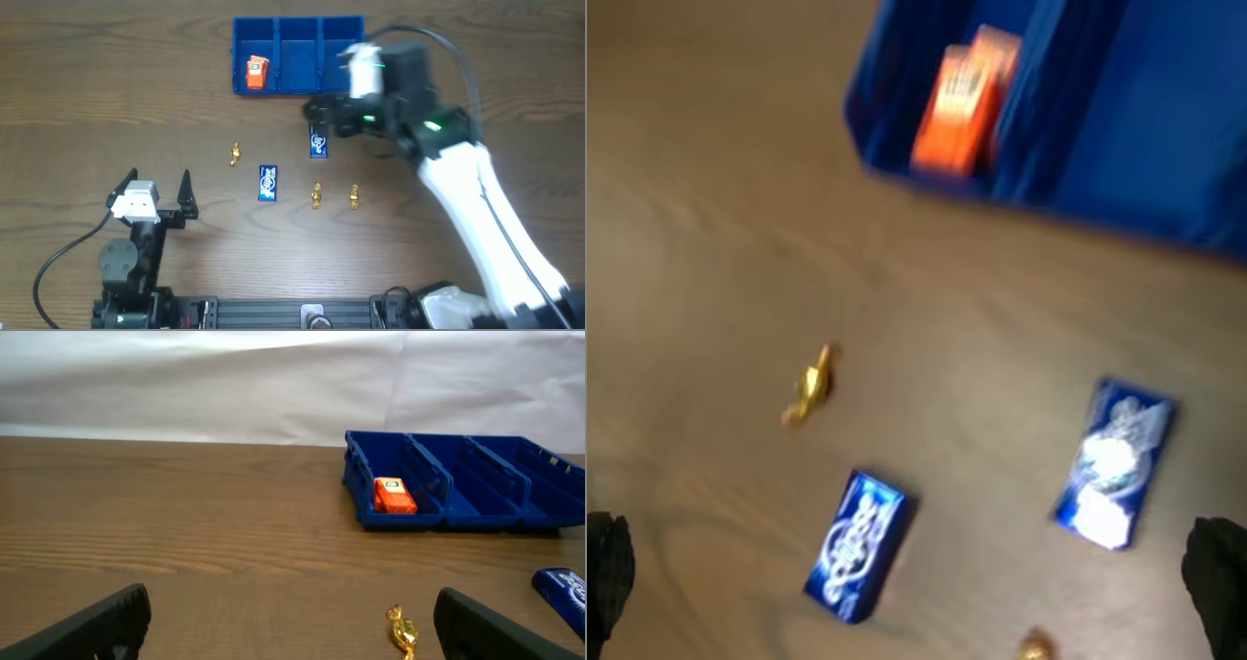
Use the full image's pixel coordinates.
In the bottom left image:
### up or down in the picture so the gripper points at the gold candy near <401, 630>
down

### left or right of the jaws: the orange candy near <394, 495>
right

### Need the left-right offset of the tray near <476, 481> wrt the fingertips. Measure in meters. No need to be exact.
right by 0.26 m

